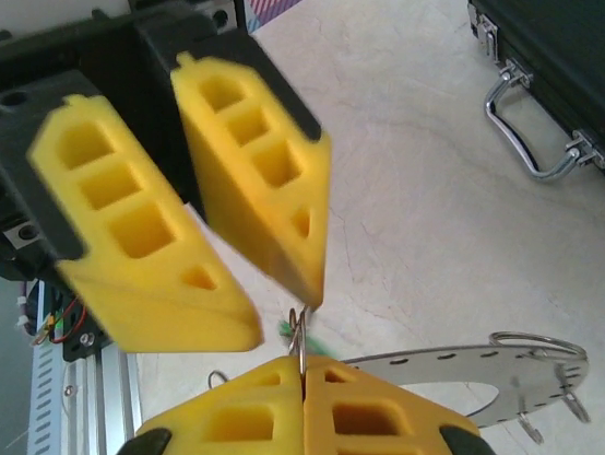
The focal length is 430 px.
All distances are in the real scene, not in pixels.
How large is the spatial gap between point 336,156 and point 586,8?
23.0 centimetres

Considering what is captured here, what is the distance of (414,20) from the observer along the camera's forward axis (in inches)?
19.02

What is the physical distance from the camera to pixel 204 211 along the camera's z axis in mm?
138

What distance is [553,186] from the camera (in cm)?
32.9

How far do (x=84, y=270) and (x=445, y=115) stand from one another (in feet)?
1.263

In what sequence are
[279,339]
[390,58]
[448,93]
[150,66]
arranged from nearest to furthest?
[150,66] < [279,339] < [448,93] < [390,58]

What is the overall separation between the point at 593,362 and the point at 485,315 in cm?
6.7

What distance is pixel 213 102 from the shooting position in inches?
4.09

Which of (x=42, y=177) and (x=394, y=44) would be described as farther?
(x=394, y=44)

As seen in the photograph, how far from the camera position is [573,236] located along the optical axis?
12.02 inches

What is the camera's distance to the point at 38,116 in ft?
0.292

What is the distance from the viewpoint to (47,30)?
0.104 metres

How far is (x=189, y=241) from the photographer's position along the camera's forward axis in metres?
0.085

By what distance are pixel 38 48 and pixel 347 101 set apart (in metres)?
0.391

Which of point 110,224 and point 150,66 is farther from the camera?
point 150,66

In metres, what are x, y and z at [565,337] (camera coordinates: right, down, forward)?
(0.169, 0.071, 0.278)

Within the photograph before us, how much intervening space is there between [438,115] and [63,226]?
0.383 metres

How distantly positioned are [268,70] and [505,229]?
277mm

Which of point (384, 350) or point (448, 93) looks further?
point (448, 93)

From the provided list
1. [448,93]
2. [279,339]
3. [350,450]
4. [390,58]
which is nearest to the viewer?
[350,450]

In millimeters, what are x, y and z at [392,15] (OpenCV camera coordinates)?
(106, -250, 502)

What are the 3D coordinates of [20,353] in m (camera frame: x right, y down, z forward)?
(-0.314, 0.140, 0.470)

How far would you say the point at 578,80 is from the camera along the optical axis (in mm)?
294
